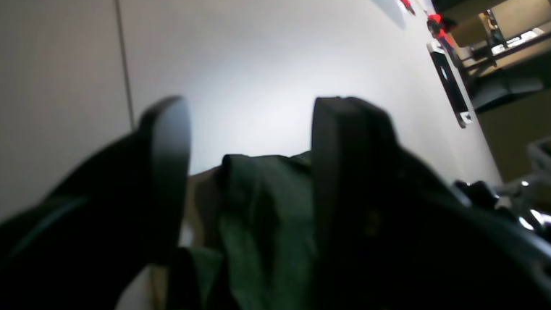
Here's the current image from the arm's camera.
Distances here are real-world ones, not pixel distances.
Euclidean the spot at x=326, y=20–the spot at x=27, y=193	41.0 centimetres.
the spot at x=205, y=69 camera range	26.7 centimetres.
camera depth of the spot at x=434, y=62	94.6 centimetres.
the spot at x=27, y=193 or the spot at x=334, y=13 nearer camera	The spot at x=27, y=193.
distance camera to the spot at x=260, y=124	29.5 centimetres.
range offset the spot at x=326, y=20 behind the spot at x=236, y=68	18.7 centimetres.
